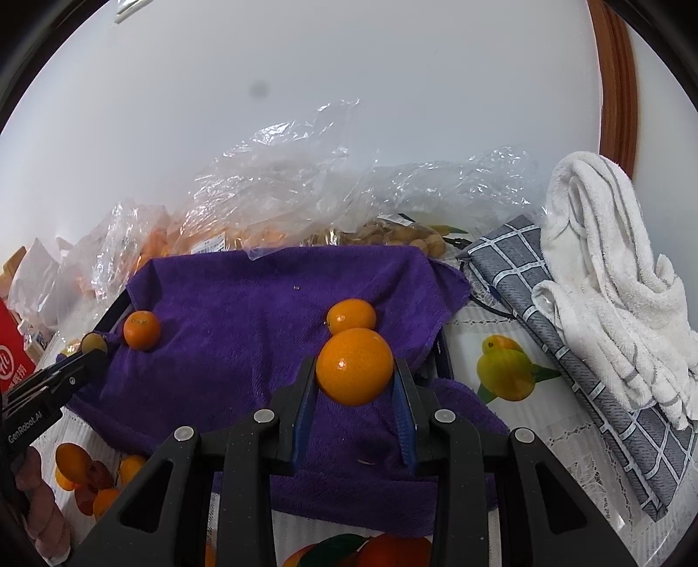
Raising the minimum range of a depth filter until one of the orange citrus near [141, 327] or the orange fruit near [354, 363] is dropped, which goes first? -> the orange fruit
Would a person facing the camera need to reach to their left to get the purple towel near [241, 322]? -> no
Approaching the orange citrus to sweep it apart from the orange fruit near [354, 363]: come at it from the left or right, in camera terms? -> right
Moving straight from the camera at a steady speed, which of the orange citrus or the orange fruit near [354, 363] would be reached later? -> the orange citrus
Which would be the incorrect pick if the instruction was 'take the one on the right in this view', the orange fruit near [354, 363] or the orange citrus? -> the orange citrus
